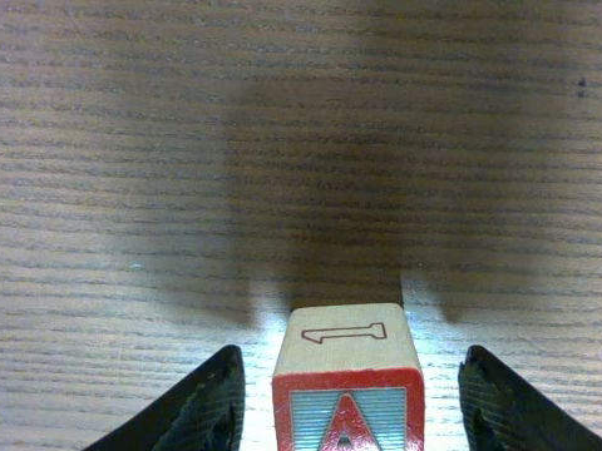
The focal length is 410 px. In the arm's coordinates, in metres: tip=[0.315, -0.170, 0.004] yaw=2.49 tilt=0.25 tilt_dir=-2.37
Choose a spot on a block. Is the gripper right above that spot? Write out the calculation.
Block: at (345, 345)
Where the gripper would land: (345, 370)
Gap right in the picture: about -0.001 m
Gap up in the picture: about 0.009 m
Picture right, in the arm's axes = (cos(yaw), sin(yaw)) = (cos(2.49), sin(2.49)) = (-0.795, 0.606)
Picture up, in the arm's axes = (-sin(yaw), cos(yaw)) = (-0.606, -0.795)
Move = gap right * picture right + gap up * picture up = -0.001 * (-0.795, 0.606) + 0.009 * (-0.606, -0.795) = (-0.005, -0.008) m
Target = tip + move = (0.315, -0.170) + (-0.005, -0.008) = (0.310, -0.178) m
Length of the move = sqrt((-0.005)^2 + (-0.008)^2) = 0.009 m
Lined up (within 0.02 m)? 0.009 < 0.02, so yes
